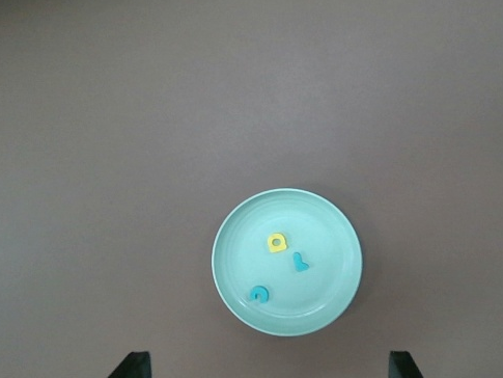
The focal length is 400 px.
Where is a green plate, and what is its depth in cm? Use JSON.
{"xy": [310, 278], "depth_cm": 54.7}
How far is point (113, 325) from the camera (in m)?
0.57
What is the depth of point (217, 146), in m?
0.54
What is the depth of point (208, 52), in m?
0.53
